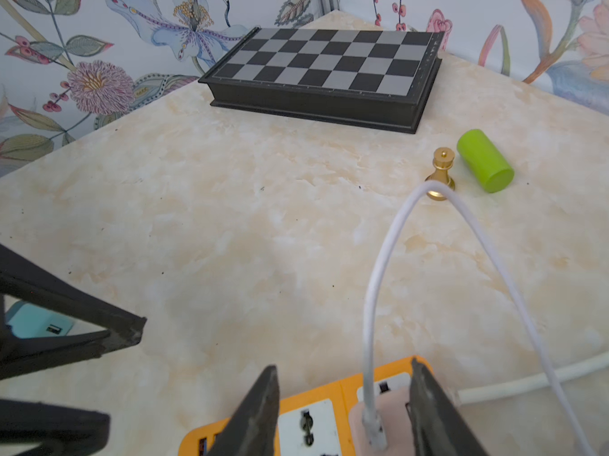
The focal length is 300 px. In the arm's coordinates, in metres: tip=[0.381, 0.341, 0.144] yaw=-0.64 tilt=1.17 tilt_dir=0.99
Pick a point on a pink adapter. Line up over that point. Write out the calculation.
Pink adapter: pixel (383, 436)
Spot straight below the gripper: (362, 416)
Error right in the picture ≈ 0.009 m
Error up in the picture ≈ -0.007 m
Picture right, in the arm's axes = (cos(yaw), sin(yaw)) = (cos(-0.64), sin(-0.64)) = (0.802, -0.597)
Picture up, in the arm's axes = (-sin(yaw), cos(yaw)) = (0.597, 0.802)
Move = error right · picture right + error up · picture up = 0.009 · (0.802, -0.597) + (-0.007) · (0.597, 0.802) = (0.003, -0.011) m
New position = tip + move = (0.381, 0.341) + (0.003, -0.011) = (0.384, 0.330) m
Length of the move = √(0.003² + (-0.011)²) = 0.011 m
Lined up before the move (within 0.02 m)? 0.011 < 0.02, so yes
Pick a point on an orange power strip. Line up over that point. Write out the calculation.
Orange power strip: pixel (310, 436)
Spot straight below the gripper: (362, 416)
Error right in the picture ≈ -0.033 m
Error up in the picture ≈ -0.002 m
Picture right, in the arm's axes = (cos(yaw), sin(yaw)) = (cos(-0.64), sin(-0.64)) = (0.802, -0.597)
Picture up, in the arm's axes = (-sin(yaw), cos(yaw)) = (0.597, 0.802)
Move = error right · picture right + error up · picture up = -0.033 · (0.802, -0.597) + (-0.002) · (0.597, 0.802) = (-0.028, 0.018) m
New position = tip + move = (0.381, 0.341) + (-0.028, 0.018) = (0.353, 0.359) m
Length of the move = √((-0.028)² + 0.018²) = 0.033 m
Lined up before the move (within 0.02 m)? 0.033 ≥ 0.02, so no
